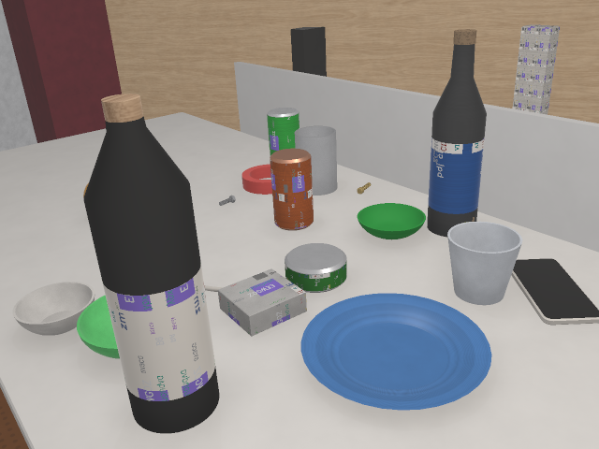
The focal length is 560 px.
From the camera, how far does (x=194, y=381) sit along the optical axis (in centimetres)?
52.6

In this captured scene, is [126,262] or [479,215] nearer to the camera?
[126,262]

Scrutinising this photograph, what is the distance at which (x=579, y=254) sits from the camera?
0.809 meters

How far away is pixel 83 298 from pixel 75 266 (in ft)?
0.451

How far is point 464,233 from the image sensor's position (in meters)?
0.739

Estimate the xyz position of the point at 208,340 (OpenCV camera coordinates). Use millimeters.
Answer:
(-87, 110, 536)

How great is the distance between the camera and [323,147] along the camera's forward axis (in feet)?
3.350

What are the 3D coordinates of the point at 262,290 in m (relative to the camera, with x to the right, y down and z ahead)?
(-0.046, 0.083, 0.707)

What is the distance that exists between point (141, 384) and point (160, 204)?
0.180 metres

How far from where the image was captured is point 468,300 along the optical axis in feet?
2.335

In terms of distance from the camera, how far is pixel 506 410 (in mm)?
545

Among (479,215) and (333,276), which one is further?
(479,215)

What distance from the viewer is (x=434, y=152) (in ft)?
2.771

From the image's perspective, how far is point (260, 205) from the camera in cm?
103.0

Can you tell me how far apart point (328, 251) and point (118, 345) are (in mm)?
345

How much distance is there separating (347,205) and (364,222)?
107 mm

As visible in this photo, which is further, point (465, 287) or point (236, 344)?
point (465, 287)

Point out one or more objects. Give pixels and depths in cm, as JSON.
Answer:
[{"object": "bowl", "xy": [391, 220], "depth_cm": 92.9}, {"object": "can", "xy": [292, 189], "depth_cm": 89.2}, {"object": "plate", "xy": [396, 351], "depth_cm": 62.7}, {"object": "box", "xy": [262, 301], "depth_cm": 68.4}]
